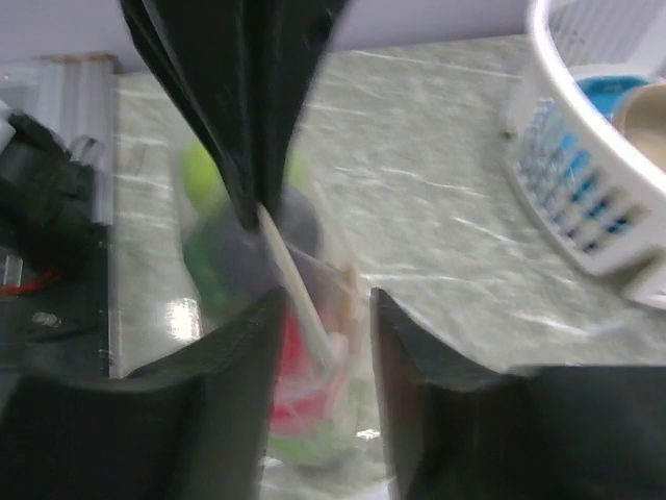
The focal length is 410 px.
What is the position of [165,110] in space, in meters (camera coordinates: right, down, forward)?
(-0.223, -0.175, 0.518)

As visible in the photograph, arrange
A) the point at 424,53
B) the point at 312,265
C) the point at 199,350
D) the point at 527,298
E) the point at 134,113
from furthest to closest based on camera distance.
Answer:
1. the point at 424,53
2. the point at 134,113
3. the point at 527,298
4. the point at 312,265
5. the point at 199,350

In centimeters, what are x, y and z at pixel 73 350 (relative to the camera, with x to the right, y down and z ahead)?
(-24.0, 9.2, 36.2)

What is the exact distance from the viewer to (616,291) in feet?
1.437

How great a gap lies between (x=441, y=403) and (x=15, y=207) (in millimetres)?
365

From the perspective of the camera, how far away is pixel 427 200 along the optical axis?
0.479 metres

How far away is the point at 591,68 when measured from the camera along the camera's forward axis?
580 millimetres

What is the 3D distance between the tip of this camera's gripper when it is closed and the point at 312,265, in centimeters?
4.3

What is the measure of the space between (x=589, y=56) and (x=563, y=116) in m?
0.293

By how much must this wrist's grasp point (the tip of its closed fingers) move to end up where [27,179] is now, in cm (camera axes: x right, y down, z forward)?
(-23.0, -7.0, 15.4)

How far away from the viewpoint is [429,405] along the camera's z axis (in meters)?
0.058

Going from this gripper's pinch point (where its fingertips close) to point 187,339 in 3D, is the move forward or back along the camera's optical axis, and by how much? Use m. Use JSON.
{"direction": "forward", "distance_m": 0.230}

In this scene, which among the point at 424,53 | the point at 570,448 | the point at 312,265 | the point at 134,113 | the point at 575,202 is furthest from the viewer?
the point at 424,53

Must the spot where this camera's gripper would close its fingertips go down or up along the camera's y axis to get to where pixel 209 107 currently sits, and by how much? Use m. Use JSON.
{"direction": "up", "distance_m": 0.054}

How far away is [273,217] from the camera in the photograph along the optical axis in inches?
5.82

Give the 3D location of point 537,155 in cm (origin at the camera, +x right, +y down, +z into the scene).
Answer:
(20.9, -9.8, 43.3)

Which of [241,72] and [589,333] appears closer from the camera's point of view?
[241,72]

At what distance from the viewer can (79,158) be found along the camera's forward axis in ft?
1.538

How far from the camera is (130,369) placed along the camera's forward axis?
362 millimetres

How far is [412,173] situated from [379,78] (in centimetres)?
17.3

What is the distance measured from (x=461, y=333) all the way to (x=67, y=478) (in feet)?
1.292

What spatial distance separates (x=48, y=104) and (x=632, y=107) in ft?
2.165

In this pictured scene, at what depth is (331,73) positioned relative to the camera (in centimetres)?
57.8

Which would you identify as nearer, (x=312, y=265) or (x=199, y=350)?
(x=199, y=350)

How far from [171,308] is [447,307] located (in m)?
0.273

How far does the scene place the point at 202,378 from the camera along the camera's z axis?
7.0 cm
